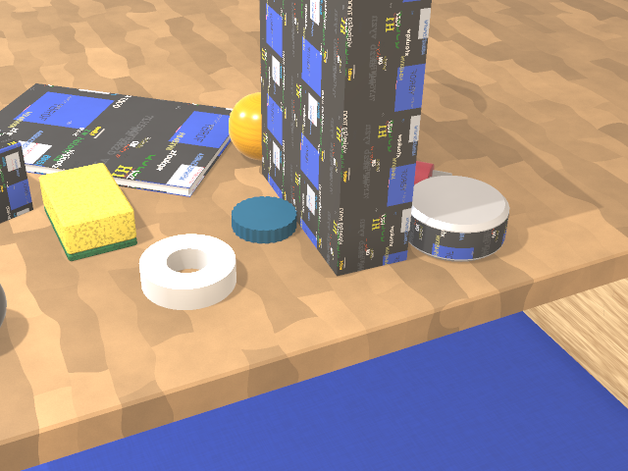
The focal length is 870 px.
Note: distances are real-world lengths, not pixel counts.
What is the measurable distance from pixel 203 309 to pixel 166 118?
0.992 ft

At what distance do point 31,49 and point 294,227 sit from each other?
1.661ft

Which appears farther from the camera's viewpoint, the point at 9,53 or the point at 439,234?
the point at 9,53

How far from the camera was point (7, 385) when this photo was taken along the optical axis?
562 millimetres

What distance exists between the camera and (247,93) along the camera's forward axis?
3.105ft

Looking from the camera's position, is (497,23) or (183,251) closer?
(183,251)

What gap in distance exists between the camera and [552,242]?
71.3 centimetres

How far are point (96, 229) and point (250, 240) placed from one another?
12.2cm

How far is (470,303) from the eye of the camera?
64.9 cm

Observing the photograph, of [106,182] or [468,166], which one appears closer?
[106,182]

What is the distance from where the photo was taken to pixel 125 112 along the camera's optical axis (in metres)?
0.880

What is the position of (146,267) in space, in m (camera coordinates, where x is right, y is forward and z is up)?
(-0.124, 0.641, -0.024)

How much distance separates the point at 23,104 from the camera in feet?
2.921

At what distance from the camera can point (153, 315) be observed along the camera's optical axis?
624 mm

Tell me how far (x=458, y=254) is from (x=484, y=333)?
3.612 feet

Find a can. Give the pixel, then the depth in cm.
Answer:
[457,218], 67.6 cm

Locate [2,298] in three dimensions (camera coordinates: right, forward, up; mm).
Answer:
(-209, 582, -43)

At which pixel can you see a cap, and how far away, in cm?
(264, 220), 70.9 cm

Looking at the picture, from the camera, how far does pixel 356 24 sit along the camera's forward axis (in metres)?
0.559
